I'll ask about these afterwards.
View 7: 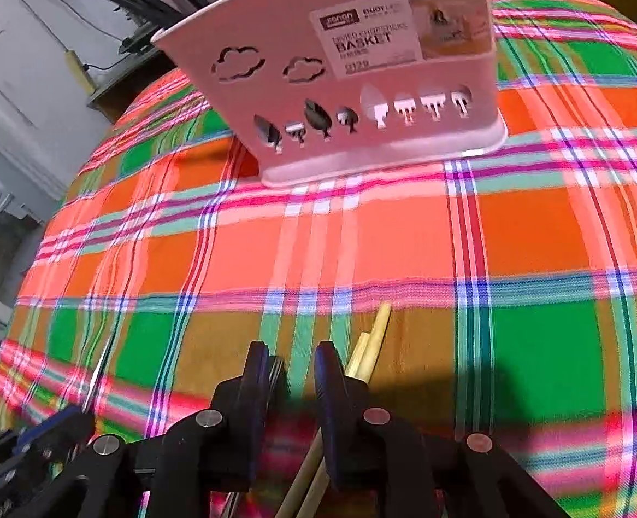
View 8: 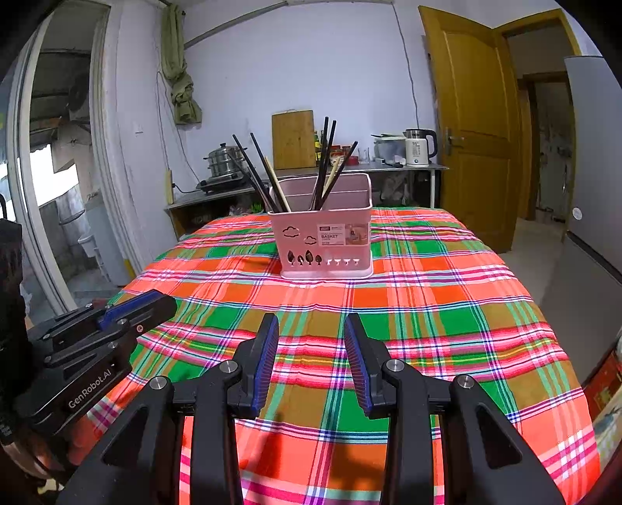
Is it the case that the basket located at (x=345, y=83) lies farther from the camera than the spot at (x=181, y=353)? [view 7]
No
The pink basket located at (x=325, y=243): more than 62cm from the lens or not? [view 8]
No
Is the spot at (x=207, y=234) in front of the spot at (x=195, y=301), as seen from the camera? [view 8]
No
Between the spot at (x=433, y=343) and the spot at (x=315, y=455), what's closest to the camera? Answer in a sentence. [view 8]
The spot at (x=315, y=455) is closest.
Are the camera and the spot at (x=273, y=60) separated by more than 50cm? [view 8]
Yes
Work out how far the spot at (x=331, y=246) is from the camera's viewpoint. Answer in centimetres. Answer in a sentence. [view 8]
That's 34.3cm.
